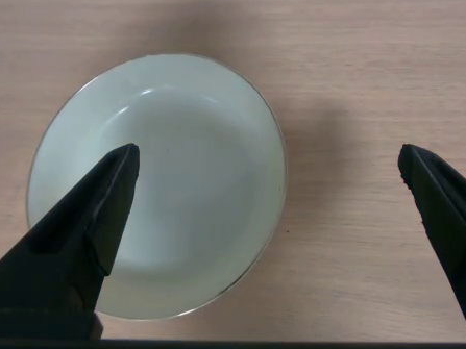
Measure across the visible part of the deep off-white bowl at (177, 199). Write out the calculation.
True size ≈ 14.4 cm
Edge pixels: (84, 85), (240, 276)
Size in the image = √((240 - 84)² + (276 - 85)²) = 247 px
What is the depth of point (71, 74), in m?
0.255
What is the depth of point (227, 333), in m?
0.182
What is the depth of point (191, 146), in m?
0.221
